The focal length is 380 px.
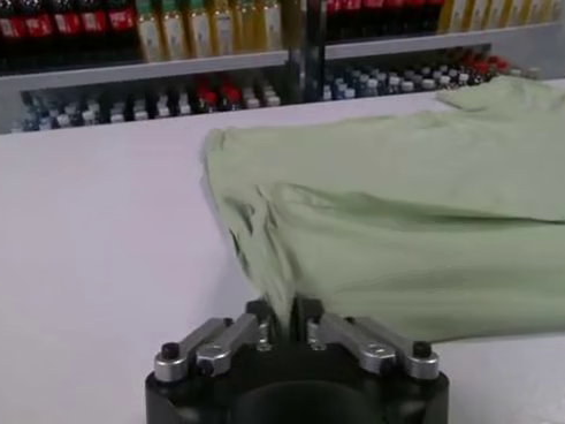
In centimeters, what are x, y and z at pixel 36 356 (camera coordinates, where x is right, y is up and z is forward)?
(-13.6, -7.9, 19.9)

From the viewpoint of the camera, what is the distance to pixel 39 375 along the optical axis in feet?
0.626

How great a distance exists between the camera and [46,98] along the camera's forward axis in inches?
44.62

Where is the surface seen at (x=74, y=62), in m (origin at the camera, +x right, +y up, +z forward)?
(-0.581, 0.415, 1.020)

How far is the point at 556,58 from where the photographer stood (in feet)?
4.732

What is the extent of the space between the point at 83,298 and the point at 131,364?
0.063m

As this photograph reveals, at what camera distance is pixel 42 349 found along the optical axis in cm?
20.3

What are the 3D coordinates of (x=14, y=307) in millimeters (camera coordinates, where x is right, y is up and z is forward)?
(-168, -59, 226)

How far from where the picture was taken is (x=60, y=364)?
0.641ft

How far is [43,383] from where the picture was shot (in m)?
0.187

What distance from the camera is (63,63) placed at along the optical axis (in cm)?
101.5

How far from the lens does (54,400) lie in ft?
0.591

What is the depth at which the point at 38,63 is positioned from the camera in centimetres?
99.5
